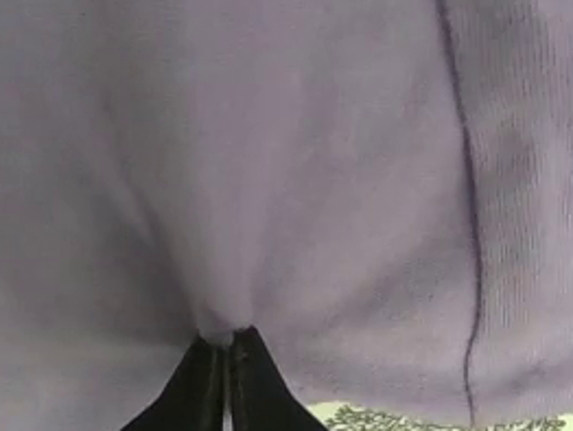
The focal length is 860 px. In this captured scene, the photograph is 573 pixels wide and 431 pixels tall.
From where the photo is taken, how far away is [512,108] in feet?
0.405

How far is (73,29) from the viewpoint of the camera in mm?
105

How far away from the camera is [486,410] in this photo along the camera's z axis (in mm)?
178

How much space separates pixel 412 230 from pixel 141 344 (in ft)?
0.168

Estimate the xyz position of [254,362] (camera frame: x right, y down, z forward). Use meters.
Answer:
(-0.005, 0.021, 0.122)

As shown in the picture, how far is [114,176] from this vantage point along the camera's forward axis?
12.2 centimetres

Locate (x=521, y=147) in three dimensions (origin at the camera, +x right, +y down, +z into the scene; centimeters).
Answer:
(3.4, -1.0, 12.9)

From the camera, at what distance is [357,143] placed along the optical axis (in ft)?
0.411

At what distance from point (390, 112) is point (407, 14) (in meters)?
0.016

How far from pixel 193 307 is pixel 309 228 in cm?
2.5

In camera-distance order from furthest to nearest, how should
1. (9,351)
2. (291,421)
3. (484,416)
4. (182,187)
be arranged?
(484,416)
(9,351)
(182,187)
(291,421)

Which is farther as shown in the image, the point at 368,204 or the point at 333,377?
the point at 333,377

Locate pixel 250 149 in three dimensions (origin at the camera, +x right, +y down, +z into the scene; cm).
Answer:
(-0.5, -0.9, 12.2)

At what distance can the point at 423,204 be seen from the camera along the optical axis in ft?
0.446

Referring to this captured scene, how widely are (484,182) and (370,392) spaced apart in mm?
55

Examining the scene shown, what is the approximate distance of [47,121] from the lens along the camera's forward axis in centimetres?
11.4

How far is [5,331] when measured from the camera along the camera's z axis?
0.142m

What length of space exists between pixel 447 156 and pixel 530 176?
0.54 inches

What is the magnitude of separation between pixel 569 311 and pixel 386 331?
3.3 centimetres

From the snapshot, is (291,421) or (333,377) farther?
(333,377)

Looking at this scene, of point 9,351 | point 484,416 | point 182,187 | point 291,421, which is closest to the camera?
point 291,421

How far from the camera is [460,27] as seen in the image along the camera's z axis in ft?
0.373
